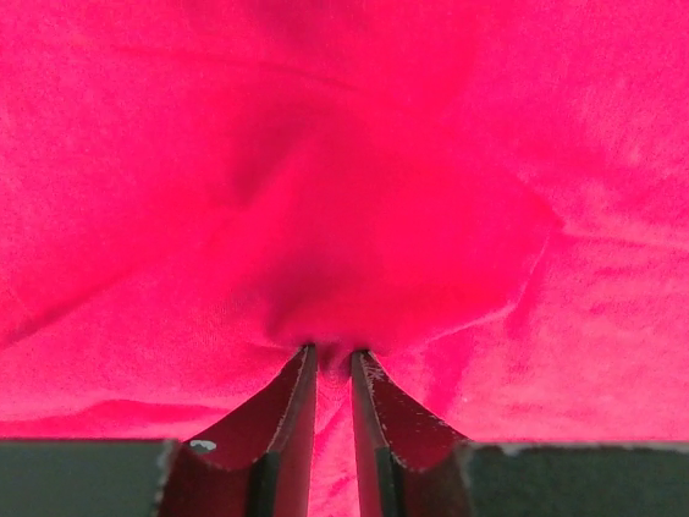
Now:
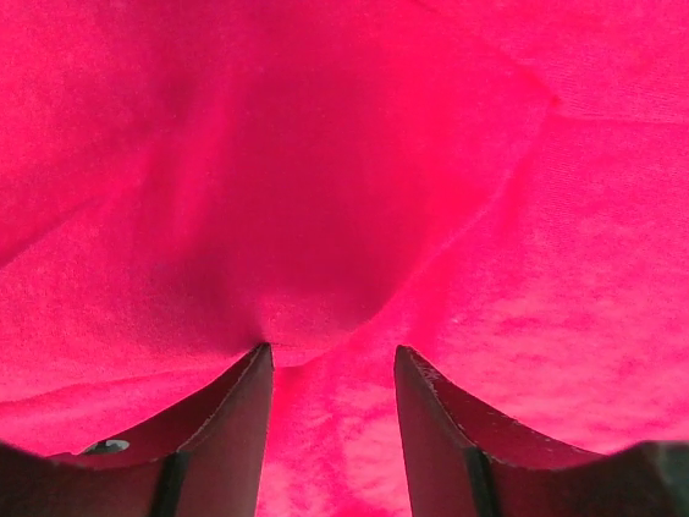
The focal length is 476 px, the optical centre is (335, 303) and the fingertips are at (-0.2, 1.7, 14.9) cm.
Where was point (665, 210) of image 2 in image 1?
[662, 320]
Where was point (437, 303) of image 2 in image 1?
[451, 383]
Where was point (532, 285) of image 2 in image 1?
[538, 375]
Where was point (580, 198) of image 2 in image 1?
[585, 303]
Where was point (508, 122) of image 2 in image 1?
[521, 236]
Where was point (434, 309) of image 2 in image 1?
[448, 388]
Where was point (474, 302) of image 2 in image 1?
[484, 385]
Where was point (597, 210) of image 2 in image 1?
[600, 315]
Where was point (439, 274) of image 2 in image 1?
[454, 356]
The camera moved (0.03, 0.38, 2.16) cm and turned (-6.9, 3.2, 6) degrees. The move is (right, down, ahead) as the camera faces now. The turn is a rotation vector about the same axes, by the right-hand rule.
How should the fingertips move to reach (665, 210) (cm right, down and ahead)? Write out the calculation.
Match in image 1: (662, 320)
Lens distortion: small
Without the rotation = (662, 320) rotated by (6.9, -3.2, -6) degrees = (623, 231)
Disparity in x = 623 - 665 = -42 px
Pixels from centre = 623 - 335 = 288 px
Depth = (focal length * move right - pixels from centre * move ahead) / disparity = (476 * 0.03 - 288 * 2.16) / (-42) = (14.28 - 622.08) / (-42) = -607.8 / (-42) = 14.5 cm
Right of the camera ≈ 10.3 cm
Down from the camera ≈ -2.9 cm
From the fingertips = (right, down, depth) - fingertips = (10.3, -2.9, 14.5) - (-0.2, 1.7, 14.9) = (10.5, -4.6, -0.4) cm
Between the fingers? no
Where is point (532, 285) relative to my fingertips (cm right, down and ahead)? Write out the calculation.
Match in image 1: (538, 375)
Lens distortion: small
Without the rotation = (538, 375) rotated by (6.9, -3.2, -6) degrees = (509, 297)
Disparity in x = 509 - 532 = -23 px
Pixels from centre = 509 - 335 = 174 px
Depth = (focal length * move right - pixels from centre * move ahead) / disparity = (476 * 0.03 - 174 * 2.16) / (-23) = (14.28 - 375.84) / (-23) = -361.56 / (-23) = 15.7 cm
Right of the camera = (x - centre x) * depth / focal length = (532 - 335) * 15.7 / 476 = 6.5 cm
Down from the camera = (y - centre y) * depth / focal length = (285 - 303) * 15.7 / 476 = -0.6 cm
From the fingertips = (right, down, depth) - fingertips = (6.5, -0.6, 15.7) - (-0.2, 1.7, 14.9) = (6.7, -2.3, 0.8) cm
Between the fingers? no
